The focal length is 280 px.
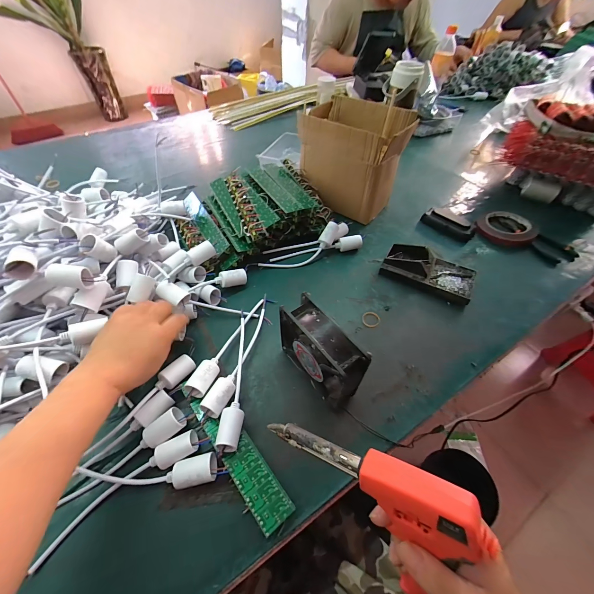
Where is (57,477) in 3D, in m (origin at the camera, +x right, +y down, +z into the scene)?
(-0.212, 0.160, 0.244)

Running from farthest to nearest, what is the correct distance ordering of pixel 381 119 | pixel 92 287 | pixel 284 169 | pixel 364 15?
pixel 364 15 > pixel 284 169 > pixel 381 119 > pixel 92 287

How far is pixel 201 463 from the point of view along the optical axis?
12.18 inches

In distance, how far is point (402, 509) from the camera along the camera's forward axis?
21.3 centimetres

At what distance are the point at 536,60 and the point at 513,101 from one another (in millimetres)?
551

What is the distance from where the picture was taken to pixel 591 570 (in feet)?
2.71

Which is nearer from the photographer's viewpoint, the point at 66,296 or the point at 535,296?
the point at 66,296

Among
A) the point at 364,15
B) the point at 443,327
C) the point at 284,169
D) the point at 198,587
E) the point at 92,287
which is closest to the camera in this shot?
the point at 198,587

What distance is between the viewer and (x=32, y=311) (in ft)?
1.31

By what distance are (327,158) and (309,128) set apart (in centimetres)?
6.5

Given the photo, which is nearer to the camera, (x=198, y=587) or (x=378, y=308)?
(x=198, y=587)

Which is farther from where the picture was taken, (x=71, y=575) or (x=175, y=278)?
(x=175, y=278)

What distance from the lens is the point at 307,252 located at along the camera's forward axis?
55.0 centimetres

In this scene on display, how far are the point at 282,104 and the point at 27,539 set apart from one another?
1.19 meters

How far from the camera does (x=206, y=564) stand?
28.3cm

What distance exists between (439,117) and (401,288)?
751 mm

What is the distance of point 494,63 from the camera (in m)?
1.14

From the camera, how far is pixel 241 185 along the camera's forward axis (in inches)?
22.53

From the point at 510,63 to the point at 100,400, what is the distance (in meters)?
1.70

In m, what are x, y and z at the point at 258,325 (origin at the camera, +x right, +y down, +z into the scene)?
(-0.063, 0.046, 0.449)

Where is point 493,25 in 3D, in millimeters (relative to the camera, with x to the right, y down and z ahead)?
(970, -1337, 1356)

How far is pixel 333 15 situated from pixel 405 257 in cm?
141.5

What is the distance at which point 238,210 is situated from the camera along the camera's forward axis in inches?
20.86
